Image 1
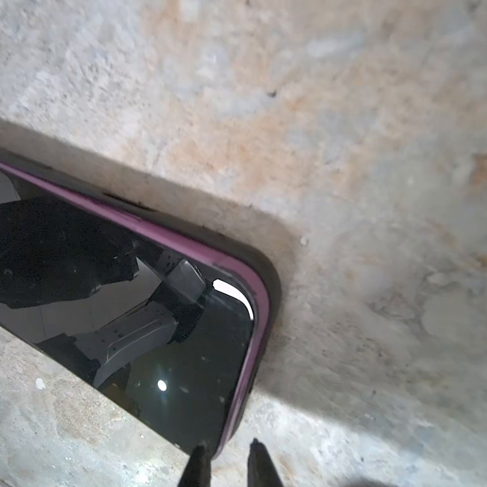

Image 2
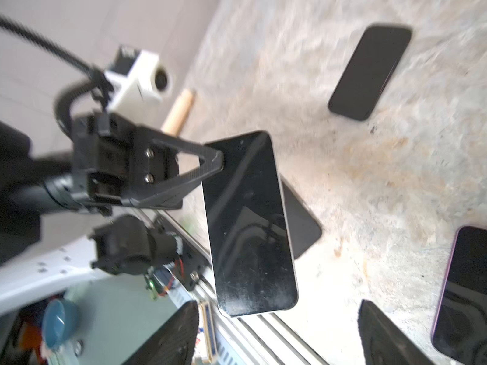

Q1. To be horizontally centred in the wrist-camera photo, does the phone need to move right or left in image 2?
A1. left

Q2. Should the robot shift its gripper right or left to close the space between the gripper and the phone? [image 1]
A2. left

